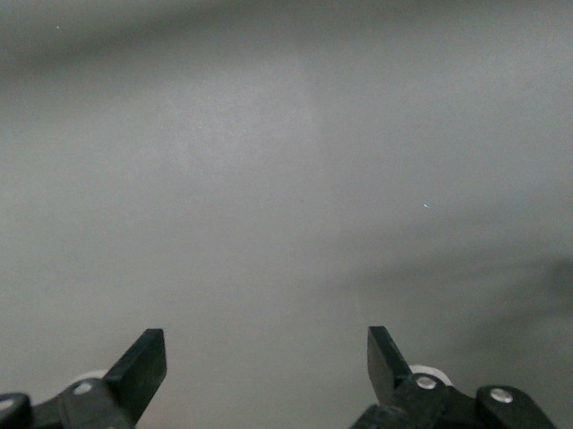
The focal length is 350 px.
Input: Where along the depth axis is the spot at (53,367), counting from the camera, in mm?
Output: 617mm.
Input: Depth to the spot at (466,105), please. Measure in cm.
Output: 50.7cm.
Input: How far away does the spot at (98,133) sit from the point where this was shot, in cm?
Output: 54.7cm.
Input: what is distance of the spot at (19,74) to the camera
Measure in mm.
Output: 541mm.
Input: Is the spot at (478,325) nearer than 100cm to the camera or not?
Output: Yes.
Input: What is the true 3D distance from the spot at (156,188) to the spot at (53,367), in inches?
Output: 15.2in.
